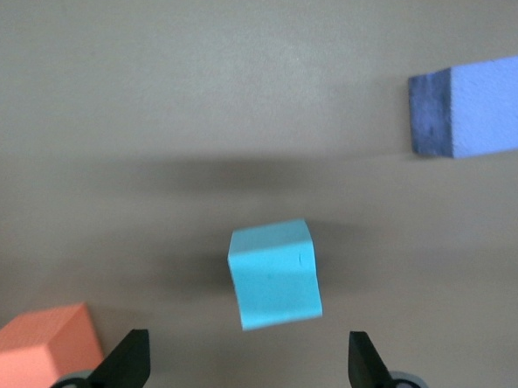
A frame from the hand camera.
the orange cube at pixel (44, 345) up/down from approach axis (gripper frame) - 4.4 centimetres down
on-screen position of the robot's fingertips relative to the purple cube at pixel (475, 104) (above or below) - below
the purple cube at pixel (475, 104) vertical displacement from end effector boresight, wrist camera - 12.6 centimetres up
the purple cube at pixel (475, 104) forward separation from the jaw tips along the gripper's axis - 6.5 centimetres
